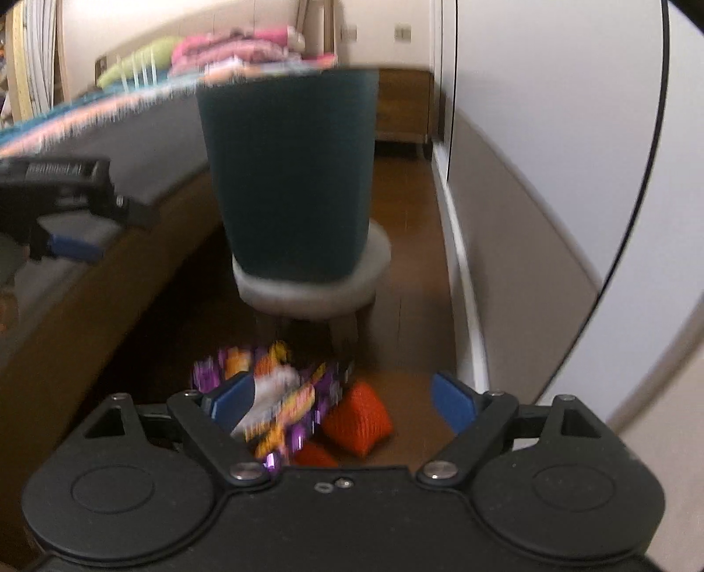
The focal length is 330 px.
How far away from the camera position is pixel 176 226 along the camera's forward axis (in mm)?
502

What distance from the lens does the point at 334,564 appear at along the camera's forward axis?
0.035 metres

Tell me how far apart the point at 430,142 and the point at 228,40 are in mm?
964

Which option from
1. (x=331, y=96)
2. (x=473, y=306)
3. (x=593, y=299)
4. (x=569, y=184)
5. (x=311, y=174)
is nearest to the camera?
(x=593, y=299)

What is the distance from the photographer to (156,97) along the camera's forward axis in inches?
15.75

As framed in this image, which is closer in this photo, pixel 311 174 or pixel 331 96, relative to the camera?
pixel 331 96

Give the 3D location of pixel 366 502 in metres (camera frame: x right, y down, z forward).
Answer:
(0.003, 0.035, 0.049)

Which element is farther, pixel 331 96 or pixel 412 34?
pixel 412 34

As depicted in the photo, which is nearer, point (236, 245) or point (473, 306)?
point (236, 245)

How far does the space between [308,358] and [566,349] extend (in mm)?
457

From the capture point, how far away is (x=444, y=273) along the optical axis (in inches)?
30.30

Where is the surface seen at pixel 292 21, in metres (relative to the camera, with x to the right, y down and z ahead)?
(-0.279, -1.389, 1.176)

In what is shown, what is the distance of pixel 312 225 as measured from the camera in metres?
0.382

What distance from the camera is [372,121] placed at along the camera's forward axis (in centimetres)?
33.9

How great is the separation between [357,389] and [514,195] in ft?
1.144

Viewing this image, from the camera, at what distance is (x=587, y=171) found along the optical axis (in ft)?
0.573

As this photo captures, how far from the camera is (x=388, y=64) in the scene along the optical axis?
136.6 cm

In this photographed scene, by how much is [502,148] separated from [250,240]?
372 mm

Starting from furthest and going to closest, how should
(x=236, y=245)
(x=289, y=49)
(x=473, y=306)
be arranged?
(x=289, y=49) → (x=473, y=306) → (x=236, y=245)

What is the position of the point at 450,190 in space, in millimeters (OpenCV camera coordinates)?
(302, -320, 896)

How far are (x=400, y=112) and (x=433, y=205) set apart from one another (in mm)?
519

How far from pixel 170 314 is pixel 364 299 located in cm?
47.6

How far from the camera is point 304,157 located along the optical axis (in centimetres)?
32.5
